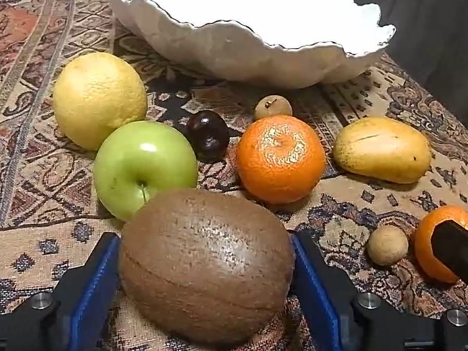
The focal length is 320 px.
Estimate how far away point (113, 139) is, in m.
0.133
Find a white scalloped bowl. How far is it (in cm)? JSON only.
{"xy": [235, 31], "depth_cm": 17.8}
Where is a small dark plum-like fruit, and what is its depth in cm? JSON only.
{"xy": [206, 132], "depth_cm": 18.1}
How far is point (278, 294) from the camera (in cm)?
9.5
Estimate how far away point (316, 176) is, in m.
0.157
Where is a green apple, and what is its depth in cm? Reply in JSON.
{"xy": [145, 158], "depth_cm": 12.9}
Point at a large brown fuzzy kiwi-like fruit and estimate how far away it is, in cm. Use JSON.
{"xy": [206, 262], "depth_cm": 9.2}
